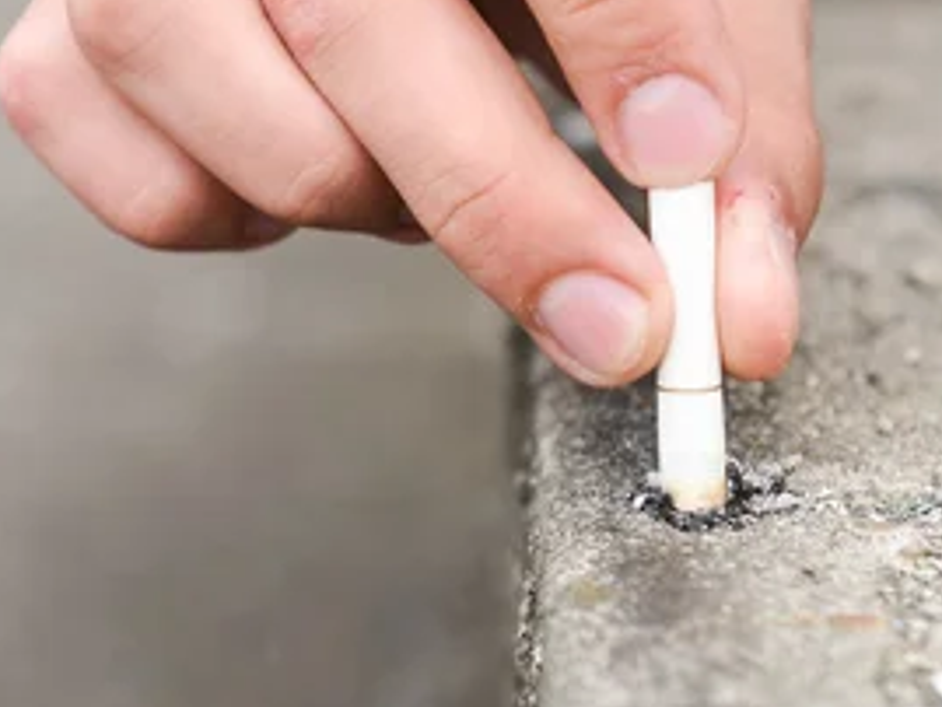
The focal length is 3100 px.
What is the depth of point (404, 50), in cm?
36.5
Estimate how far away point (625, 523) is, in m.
0.37
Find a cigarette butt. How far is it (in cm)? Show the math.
Pixel: (691, 351)
Endpoints: (688, 187), (695, 509)
Size in pixels = √((695 - 688)² + (509 - 187)²) = 322 px
Physical size ≈ 3.8 cm
Distance from the camera = focal length × physical size / size in pixels = 3100 × 3.8 / 322 = 36.6 cm
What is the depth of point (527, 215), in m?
0.36
